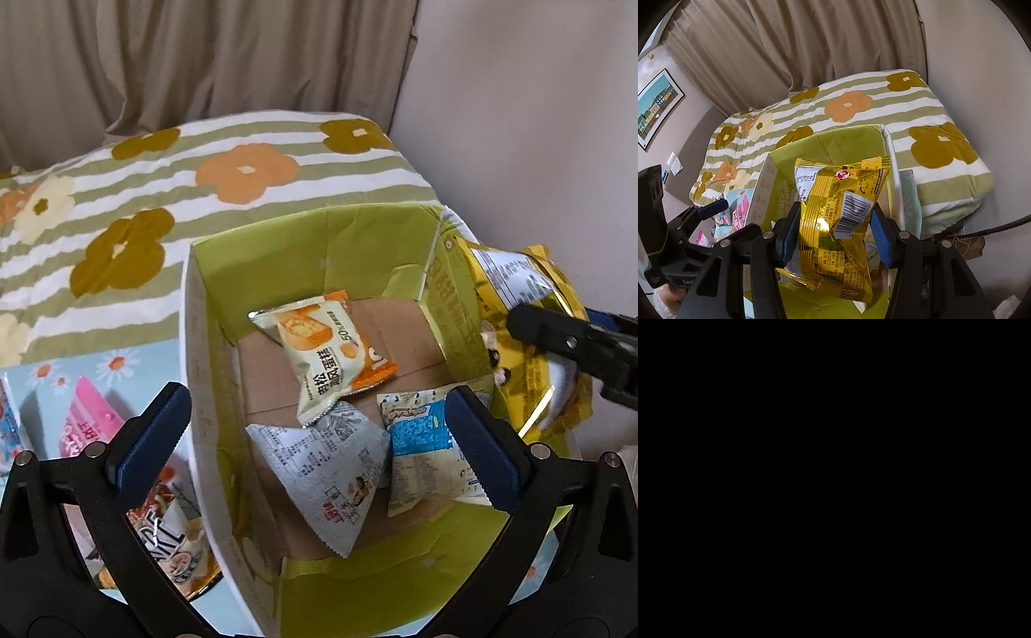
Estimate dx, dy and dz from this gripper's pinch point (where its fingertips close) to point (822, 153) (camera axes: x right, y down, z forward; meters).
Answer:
(-0.030, -0.064, 0.182)

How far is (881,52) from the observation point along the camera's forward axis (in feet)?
3.013

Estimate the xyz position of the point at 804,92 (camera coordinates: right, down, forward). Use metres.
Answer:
(-0.249, -0.595, 1.086)

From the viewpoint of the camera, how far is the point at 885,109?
0.692 meters

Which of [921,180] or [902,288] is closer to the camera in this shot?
[902,288]

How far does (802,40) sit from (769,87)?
0.613 metres

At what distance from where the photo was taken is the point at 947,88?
0.668 meters

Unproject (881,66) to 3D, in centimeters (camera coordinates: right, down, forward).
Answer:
(39.2, -85.7, 103.3)

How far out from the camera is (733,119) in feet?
4.137

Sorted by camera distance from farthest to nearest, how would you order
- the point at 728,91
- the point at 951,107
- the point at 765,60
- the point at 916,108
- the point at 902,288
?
the point at 728,91
the point at 765,60
the point at 951,107
the point at 916,108
the point at 902,288

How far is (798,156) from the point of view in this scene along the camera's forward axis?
0.312 m

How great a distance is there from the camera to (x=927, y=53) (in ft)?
2.394

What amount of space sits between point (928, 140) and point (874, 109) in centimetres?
35.4

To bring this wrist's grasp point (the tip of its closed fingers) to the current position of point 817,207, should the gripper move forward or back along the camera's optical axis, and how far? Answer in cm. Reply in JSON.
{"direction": "back", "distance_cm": 3.2}

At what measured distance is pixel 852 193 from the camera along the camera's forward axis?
3.94 inches

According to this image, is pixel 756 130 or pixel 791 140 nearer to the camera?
pixel 791 140

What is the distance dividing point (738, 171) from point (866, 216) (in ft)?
3.335

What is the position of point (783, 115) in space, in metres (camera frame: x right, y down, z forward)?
(-0.397, -0.391, 1.042)

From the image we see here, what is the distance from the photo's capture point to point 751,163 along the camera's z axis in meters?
0.868

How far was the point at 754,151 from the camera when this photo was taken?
0.934 meters

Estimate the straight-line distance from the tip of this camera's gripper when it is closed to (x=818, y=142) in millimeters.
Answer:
189

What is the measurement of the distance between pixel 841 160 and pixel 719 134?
1.470 metres

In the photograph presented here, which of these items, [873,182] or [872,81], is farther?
[872,81]

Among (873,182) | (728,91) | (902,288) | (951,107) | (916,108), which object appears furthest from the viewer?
(728,91)

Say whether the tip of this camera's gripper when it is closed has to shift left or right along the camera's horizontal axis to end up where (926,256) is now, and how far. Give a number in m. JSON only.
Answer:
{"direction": "right", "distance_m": 0.046}

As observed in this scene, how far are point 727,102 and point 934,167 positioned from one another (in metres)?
1.956

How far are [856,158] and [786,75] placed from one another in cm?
130.7
